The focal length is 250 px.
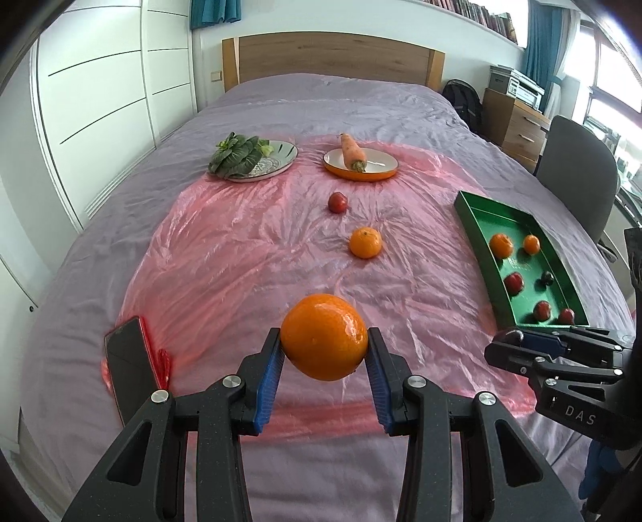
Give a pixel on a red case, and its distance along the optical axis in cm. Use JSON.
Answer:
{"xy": [128, 361], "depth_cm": 21.5}

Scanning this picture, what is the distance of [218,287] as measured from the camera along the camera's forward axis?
0.925ft

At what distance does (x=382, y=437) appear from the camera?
18.2 centimetres

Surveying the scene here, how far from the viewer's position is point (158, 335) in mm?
244

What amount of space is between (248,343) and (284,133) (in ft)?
2.010

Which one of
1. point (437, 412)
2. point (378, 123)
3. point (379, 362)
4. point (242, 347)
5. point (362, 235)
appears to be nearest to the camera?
point (437, 412)

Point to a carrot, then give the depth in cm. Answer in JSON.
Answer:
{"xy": [353, 154], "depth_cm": 47.3}

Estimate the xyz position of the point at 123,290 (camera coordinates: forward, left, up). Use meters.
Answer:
(0.271, 0.287, -0.028)

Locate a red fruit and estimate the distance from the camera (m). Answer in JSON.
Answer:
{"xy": [338, 201], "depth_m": 0.385}

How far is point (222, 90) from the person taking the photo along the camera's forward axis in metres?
1.375

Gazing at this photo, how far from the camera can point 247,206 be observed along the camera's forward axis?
384mm

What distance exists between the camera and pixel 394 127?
2.547 feet

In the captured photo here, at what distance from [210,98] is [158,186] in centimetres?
155.2

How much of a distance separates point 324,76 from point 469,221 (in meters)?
1.335

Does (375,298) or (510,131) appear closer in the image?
(375,298)

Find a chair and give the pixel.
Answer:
(578, 172)

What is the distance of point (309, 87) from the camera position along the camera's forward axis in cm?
108.8

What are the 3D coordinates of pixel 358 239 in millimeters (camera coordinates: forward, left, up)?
(324, -50, 43)

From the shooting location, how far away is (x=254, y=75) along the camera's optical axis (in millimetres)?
1262

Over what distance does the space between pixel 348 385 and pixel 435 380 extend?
0.091 metres

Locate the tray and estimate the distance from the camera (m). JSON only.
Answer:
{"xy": [474, 229], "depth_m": 0.351}

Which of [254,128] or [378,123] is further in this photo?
[378,123]
